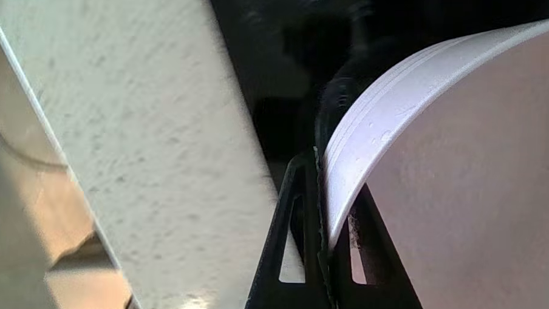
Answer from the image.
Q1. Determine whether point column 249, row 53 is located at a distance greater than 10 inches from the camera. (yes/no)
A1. No

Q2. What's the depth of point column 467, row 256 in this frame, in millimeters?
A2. 187 millimeters

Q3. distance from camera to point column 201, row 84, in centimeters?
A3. 20.9 centimeters

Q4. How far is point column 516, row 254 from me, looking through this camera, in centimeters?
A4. 18.2 centimeters

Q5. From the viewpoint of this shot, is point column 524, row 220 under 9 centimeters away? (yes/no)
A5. No

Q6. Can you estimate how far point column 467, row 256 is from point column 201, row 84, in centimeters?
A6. 15.9 centimeters

